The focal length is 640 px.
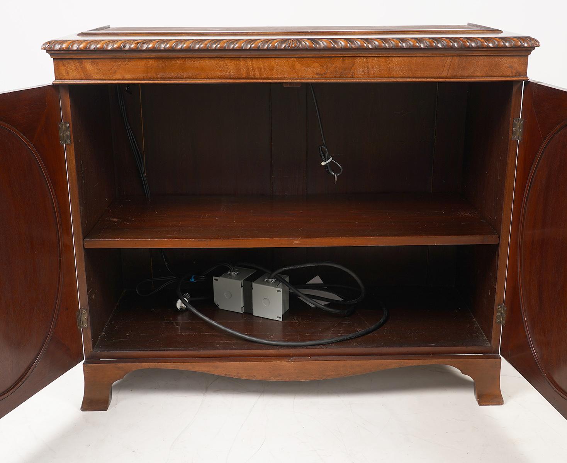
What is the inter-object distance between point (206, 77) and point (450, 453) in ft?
3.46

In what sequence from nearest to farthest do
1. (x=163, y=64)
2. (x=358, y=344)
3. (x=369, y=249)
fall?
(x=163, y=64)
(x=358, y=344)
(x=369, y=249)

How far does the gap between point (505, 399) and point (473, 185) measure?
0.62 metres

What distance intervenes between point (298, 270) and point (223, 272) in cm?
25

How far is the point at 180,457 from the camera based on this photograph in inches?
58.9

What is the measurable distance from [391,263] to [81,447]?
111 centimetres

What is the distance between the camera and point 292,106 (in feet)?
6.48

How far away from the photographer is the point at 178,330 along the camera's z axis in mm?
1837

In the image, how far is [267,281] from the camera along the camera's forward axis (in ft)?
6.26

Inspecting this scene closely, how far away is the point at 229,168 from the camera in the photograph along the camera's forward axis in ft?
6.66

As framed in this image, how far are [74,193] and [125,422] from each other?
1.98 feet

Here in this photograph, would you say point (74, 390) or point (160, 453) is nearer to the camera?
point (160, 453)

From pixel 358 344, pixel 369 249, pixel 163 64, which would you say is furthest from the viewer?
pixel 369 249

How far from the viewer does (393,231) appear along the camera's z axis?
1666 mm

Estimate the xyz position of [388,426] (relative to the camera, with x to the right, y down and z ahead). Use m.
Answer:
(0.27, 0.50, 1.61)

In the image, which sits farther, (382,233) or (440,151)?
(440,151)

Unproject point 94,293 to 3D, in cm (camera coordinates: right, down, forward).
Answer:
(-51, 17, 172)

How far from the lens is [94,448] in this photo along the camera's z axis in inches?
60.5

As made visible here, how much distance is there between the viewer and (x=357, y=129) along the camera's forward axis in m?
2.00

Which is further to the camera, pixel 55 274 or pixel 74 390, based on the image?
pixel 74 390

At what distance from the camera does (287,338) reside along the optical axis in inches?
69.5

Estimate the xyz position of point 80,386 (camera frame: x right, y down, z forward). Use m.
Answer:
(-0.59, 0.45, 1.83)

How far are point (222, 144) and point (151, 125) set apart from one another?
0.23 metres
